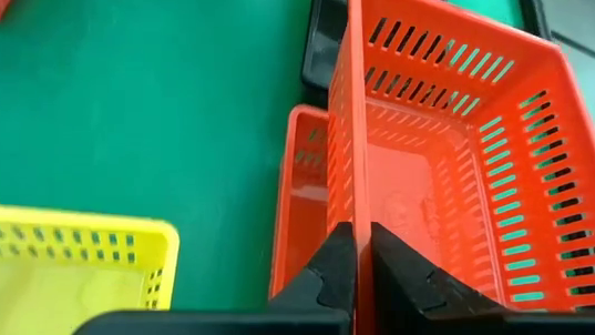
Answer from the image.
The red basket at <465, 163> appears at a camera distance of 19 cm.
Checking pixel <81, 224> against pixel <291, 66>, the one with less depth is pixel <81, 224>.
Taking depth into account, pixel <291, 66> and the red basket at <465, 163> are 15 cm apart.
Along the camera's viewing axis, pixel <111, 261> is 18 cm out.
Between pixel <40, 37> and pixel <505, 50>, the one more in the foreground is pixel <505, 50>.
